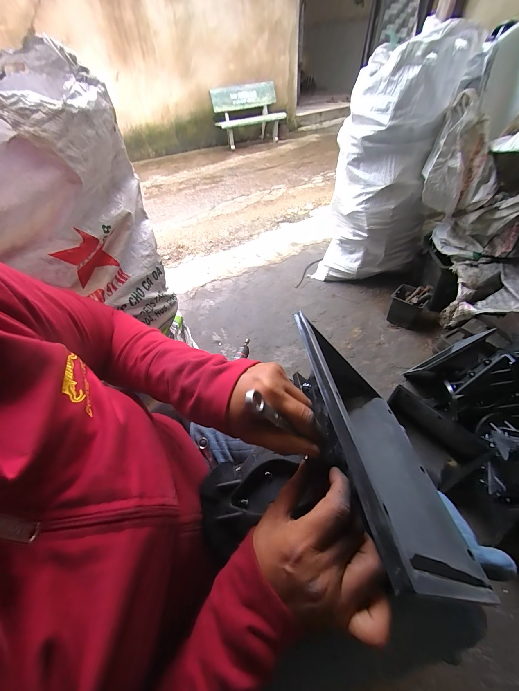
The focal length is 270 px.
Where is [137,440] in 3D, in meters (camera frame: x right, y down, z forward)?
(-0.110, 0.086, 0.241)

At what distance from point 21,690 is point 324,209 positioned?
281.4 cm

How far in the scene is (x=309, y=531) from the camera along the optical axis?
0.638ft

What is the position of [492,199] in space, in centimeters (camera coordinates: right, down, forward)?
(79.3, -49.9, 91.4)

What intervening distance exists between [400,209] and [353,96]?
0.533 meters

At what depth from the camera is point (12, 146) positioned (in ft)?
0.967

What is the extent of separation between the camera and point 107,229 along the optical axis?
0.446 m

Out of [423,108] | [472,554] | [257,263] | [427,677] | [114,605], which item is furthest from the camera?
[257,263]

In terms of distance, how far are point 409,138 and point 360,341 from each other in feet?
2.568

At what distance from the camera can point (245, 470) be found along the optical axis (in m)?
0.352

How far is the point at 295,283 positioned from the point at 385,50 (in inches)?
37.86

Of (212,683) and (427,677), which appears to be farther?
(427,677)

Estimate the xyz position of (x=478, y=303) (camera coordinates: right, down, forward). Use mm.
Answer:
(869, -168, 1064)

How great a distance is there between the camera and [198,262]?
6.165 feet

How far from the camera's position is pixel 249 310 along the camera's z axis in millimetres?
1366

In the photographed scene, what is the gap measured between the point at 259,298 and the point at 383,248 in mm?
629

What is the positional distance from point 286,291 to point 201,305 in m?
0.452

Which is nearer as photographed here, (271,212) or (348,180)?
(348,180)

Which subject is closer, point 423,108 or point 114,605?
point 114,605

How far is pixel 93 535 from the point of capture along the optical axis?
175mm

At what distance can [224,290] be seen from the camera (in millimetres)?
1470

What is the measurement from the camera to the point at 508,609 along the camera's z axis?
592 mm

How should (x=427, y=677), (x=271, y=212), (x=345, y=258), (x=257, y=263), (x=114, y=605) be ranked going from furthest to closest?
(x=271, y=212)
(x=257, y=263)
(x=345, y=258)
(x=427, y=677)
(x=114, y=605)
